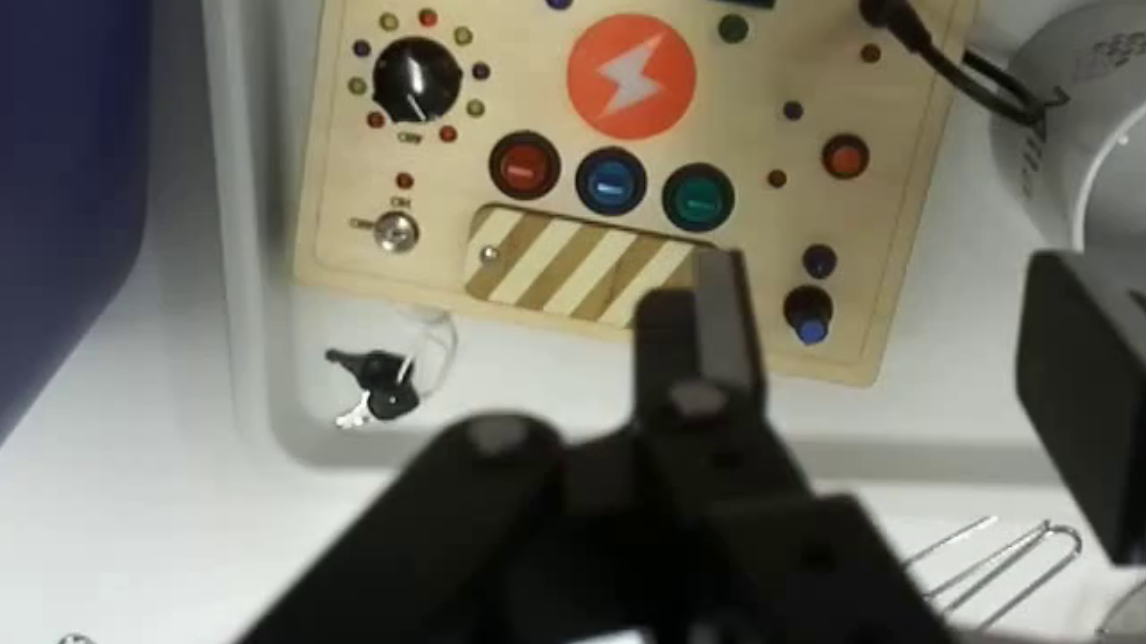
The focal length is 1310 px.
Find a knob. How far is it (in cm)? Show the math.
Pixel: (417, 79)
Endpoints: (372, 80), (462, 80)
Apparent size = 462 − 372 = 90 px
Real size ≈ 2.7 cm
Distance from the camera = focal length × real size ÷ apparent size = 1310 × 2.7 ÷ 90 = 39.3 cm
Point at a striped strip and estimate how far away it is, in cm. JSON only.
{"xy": [573, 265], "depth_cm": 41.8}
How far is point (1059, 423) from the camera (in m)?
0.162
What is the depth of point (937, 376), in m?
0.451
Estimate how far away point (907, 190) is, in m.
0.409
